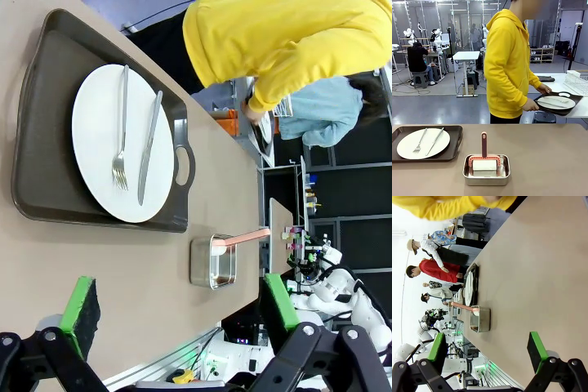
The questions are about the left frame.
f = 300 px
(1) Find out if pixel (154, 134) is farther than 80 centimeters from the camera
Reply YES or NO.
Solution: NO
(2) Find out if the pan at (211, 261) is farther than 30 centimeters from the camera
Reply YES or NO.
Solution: YES
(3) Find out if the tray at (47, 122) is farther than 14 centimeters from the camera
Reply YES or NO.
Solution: YES
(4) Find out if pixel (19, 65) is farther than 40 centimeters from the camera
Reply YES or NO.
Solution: NO
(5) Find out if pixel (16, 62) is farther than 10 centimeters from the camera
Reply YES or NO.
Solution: YES
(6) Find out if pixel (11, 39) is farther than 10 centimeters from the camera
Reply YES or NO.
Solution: YES
